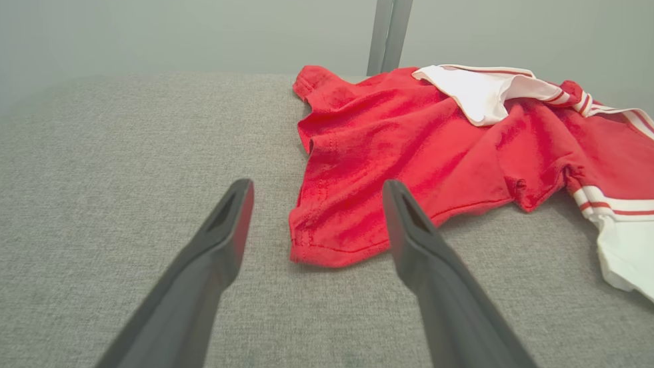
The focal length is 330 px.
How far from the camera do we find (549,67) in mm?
776

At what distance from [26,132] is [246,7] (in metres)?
0.48

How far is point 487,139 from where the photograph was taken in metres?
0.25

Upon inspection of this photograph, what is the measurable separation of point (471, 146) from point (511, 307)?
147mm

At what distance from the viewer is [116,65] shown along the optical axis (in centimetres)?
67.0

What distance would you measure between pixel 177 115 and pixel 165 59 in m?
0.46

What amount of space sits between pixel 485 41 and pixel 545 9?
0.13 m

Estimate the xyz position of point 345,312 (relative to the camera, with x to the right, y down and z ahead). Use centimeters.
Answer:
(0.9, 6.8, 17.6)

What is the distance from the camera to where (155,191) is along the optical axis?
22.8 cm

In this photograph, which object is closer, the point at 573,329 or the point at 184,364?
the point at 184,364

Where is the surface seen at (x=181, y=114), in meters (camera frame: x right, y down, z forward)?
(-0.145, -0.069, 0.314)

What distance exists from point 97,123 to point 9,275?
0.17m

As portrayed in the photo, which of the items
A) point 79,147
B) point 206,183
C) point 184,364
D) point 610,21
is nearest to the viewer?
point 184,364

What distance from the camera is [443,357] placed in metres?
0.07

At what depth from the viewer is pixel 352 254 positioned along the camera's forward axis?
0.635 ft

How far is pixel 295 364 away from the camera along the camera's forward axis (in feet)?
0.52

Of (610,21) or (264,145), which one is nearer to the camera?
(264,145)

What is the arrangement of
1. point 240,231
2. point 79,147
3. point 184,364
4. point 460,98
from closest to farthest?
1. point 184,364
2. point 240,231
3. point 79,147
4. point 460,98

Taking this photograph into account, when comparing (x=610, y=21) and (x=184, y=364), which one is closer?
(x=184, y=364)

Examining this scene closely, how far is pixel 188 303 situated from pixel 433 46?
0.79 meters

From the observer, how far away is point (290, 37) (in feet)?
2.22

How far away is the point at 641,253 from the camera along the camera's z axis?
0.701 ft

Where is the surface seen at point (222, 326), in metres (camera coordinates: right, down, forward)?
(-0.054, 0.073, 0.165)
